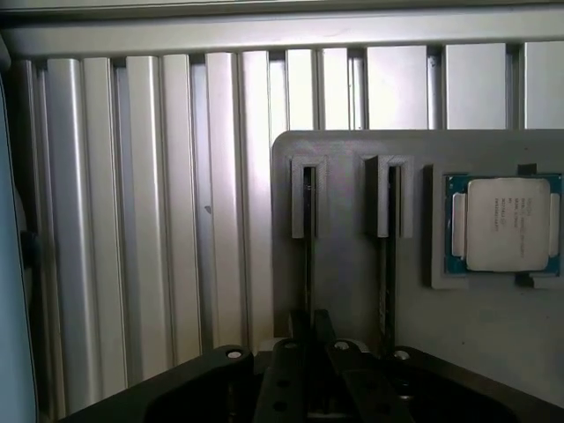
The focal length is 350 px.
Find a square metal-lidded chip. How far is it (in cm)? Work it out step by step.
Position in the image: (508, 211)
Edge pixels: (508, 178), (508, 270)
Size in pixels = 270 - 178 = 92 px
Real size ≈ 4.2 cm
Distance from the camera = focal length × real size / size in pixels = 350 × 4.2 / 92 = 16.0 cm
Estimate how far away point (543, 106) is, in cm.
17.2
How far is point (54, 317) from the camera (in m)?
0.179
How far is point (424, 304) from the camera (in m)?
0.170
